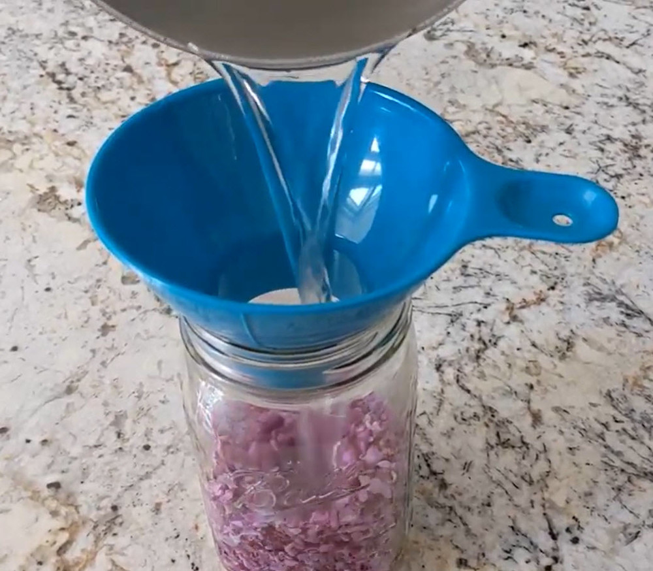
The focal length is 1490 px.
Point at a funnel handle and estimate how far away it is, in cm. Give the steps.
Position in the image: (536, 205)
Edges: (471, 197), (618, 215)
Apparent size = √((618 − 471)² + (215 − 197)²) = 148 px
True size ≈ 5.2 cm
Distance from the camera = focal length × true size ÷ apparent size = 1490 × 5.2 ÷ 148 = 52.4 cm
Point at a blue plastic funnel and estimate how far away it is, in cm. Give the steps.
Position in the image: (380, 217)
Edges: (90, 213), (615, 210)
Apparent size = √((615 − 90)² + (213 − 210)²) = 525 px
True size ≈ 20.0 cm
Distance from the camera = focal length × true size ÷ apparent size = 1490 × 20.0 ÷ 525 = 56.8 cm
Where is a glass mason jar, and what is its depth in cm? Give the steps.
Position in the image: (306, 447)
Edges: (296, 353), (316, 569)
Apparent size = √((316 − 296)² + (569 − 353)²) = 217 px
True size ≈ 8.7 cm
Distance from the camera = focal length × true size ÷ apparent size = 1490 × 8.7 ÷ 217 = 59.7 cm
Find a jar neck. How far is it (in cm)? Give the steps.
Position in the image: (301, 360)
Edges: (195, 362), (401, 344)
Apparent size = √((401 − 195)² + (362 − 344)²) = 207 px
True size ≈ 7.8 cm
Distance from the camera = focal length × true size ÷ apparent size = 1490 × 7.8 ÷ 207 = 56.1 cm
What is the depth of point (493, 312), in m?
0.72
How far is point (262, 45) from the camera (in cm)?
48.6
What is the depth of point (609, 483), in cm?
65.1
